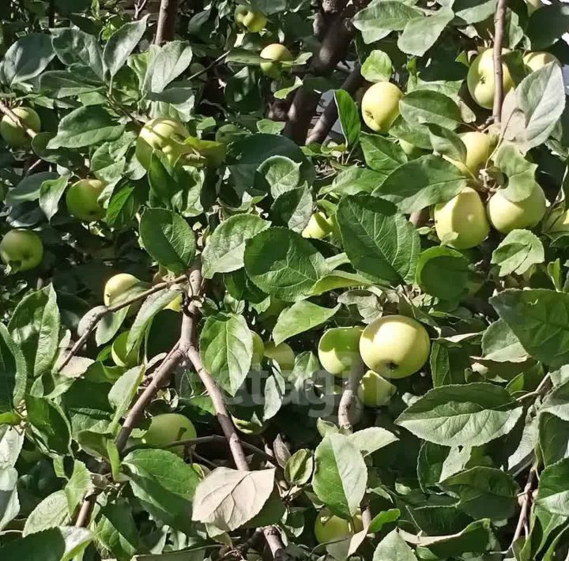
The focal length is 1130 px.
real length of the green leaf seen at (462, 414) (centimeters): 8
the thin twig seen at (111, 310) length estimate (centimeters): 13
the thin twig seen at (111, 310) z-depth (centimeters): 91
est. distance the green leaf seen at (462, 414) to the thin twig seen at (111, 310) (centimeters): 30
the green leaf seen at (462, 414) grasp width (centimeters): 4
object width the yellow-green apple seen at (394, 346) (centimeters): 5
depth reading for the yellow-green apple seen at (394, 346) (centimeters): 79
